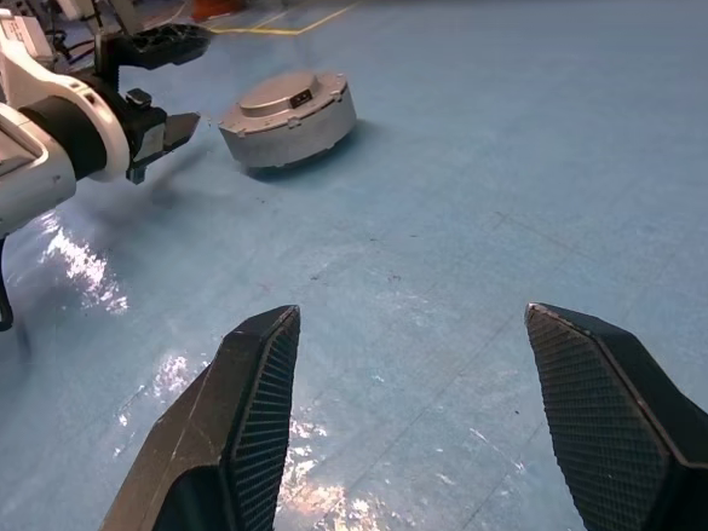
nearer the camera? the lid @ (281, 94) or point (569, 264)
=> point (569, 264)
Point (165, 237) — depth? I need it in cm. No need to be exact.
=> approx. 31 cm
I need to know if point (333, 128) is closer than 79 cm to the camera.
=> yes
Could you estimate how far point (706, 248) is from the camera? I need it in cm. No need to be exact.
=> approx. 19 cm
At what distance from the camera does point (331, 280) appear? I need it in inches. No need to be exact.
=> approx. 9 in
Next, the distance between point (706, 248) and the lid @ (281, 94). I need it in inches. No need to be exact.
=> approx. 10 in
